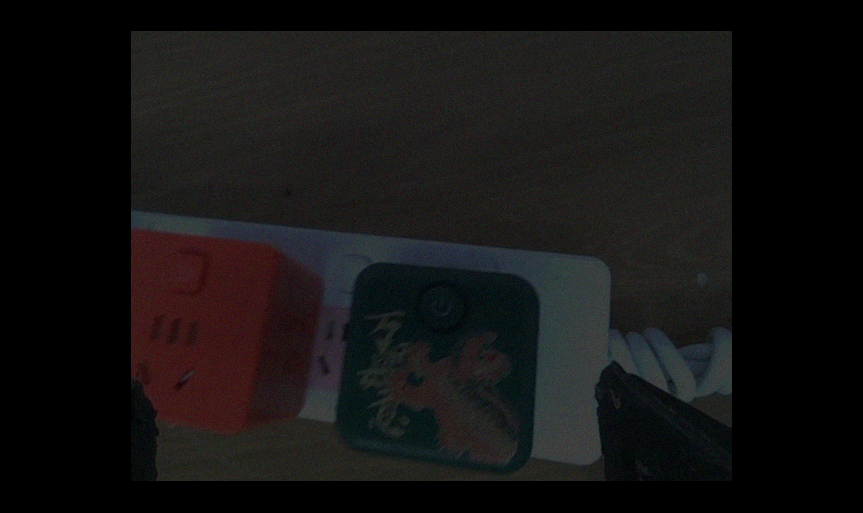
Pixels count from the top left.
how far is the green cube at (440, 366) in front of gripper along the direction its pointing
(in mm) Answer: around 45 mm
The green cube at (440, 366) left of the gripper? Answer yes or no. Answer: no
